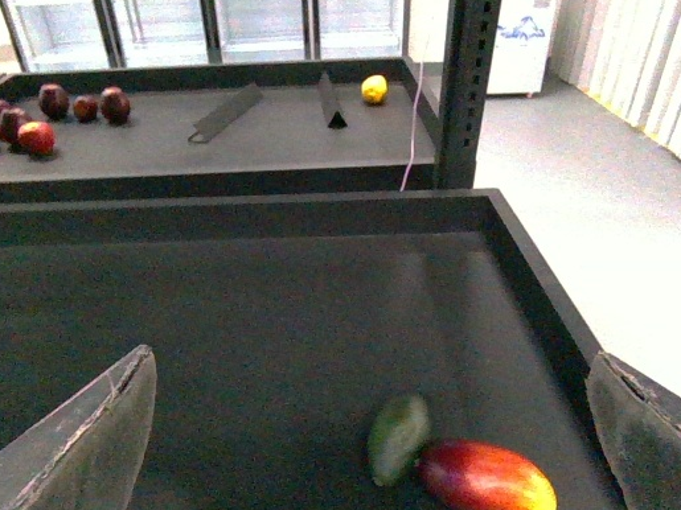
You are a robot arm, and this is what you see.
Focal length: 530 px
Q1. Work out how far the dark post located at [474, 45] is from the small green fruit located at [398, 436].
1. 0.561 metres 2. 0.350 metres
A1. 1

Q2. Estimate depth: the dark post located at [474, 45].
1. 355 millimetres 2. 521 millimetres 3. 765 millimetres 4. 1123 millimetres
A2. 3

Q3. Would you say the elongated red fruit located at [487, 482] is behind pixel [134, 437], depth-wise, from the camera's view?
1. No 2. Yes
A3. 2

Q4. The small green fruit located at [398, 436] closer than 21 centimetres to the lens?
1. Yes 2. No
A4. 2

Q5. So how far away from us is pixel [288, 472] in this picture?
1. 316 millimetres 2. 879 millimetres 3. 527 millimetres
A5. 3

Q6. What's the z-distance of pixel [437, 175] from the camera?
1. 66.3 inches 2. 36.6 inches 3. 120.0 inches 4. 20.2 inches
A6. 2

